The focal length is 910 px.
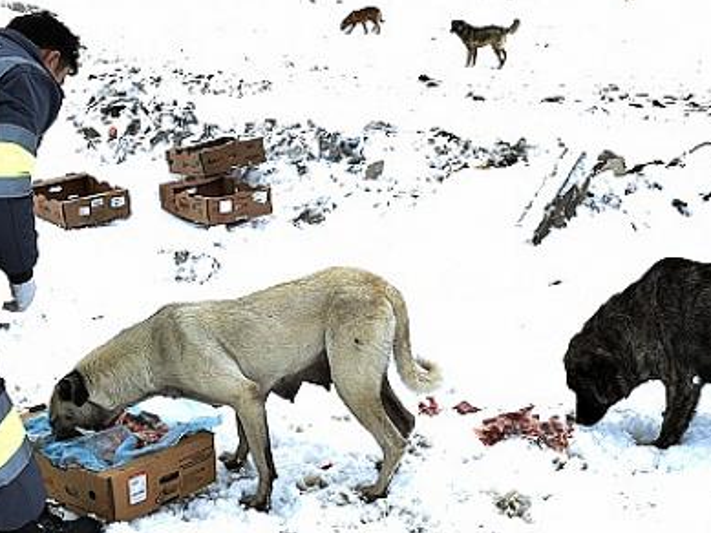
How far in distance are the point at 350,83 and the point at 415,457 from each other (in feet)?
40.5

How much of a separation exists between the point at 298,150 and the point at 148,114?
3003 millimetres

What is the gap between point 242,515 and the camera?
506 centimetres

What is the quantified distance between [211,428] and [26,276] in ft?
6.18

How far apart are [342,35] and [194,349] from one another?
69.1 ft

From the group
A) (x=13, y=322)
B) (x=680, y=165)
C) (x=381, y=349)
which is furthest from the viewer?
(x=680, y=165)

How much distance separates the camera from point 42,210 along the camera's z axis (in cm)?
1014

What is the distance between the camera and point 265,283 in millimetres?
8883

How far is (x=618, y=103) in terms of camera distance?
14558 millimetres

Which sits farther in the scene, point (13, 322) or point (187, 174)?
point (187, 174)

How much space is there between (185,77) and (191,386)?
489 inches

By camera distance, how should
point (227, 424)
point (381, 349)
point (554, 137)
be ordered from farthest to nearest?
1. point (554, 137)
2. point (227, 424)
3. point (381, 349)

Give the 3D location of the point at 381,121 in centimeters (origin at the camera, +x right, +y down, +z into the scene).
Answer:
(36, -204, 1269)

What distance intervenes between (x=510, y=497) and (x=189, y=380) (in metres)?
1.94

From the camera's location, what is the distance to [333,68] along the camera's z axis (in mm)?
19361

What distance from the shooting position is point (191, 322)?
17.5 ft

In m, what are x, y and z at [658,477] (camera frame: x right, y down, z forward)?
(1.80, 1.25, 5.40)

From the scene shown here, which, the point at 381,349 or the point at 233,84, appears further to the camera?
the point at 233,84

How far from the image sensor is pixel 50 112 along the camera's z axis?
173 inches

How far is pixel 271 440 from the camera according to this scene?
594cm

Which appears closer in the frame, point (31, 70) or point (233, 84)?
point (31, 70)

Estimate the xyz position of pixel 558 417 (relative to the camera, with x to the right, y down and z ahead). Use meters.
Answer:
(1.38, 1.02, 6.16)

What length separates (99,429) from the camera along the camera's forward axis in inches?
214
